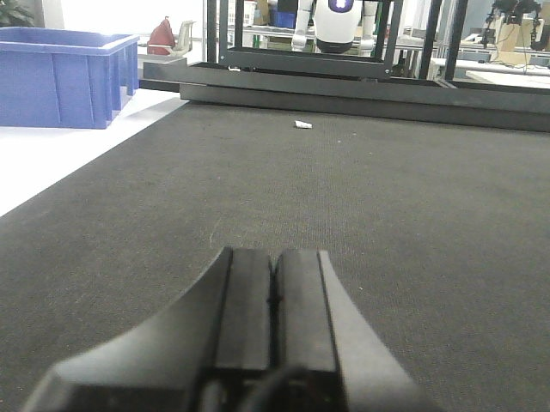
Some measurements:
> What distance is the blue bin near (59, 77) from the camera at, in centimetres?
81.1
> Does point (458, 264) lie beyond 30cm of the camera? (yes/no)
yes
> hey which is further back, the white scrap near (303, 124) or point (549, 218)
white scrap near (303, 124)
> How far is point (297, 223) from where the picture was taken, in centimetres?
46.3
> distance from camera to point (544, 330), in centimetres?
32.2
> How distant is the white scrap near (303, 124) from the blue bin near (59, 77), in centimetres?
47.8
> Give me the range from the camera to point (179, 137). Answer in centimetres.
76.2
